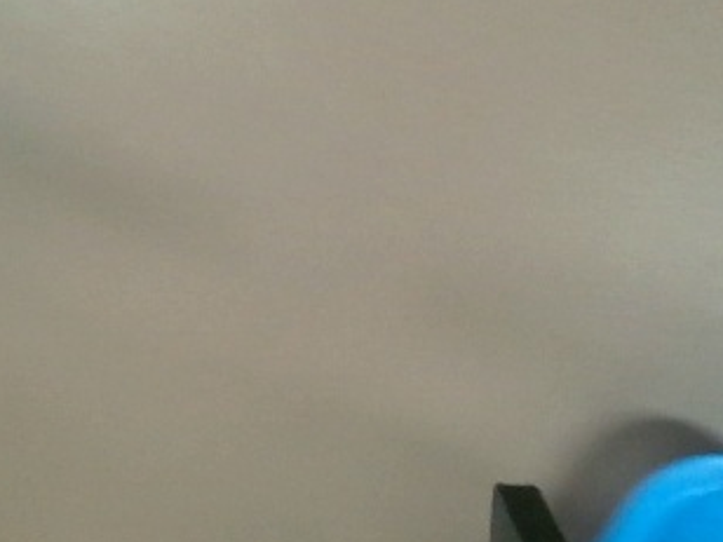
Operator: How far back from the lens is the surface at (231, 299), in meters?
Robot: 0.373
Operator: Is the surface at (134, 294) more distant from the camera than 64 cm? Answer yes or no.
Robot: no
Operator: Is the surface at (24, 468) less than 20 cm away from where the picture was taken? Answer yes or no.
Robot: no
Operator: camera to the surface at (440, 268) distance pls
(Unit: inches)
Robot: 14.6
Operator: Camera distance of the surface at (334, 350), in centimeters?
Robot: 37.6
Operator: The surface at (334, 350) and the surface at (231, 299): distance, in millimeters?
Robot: 47
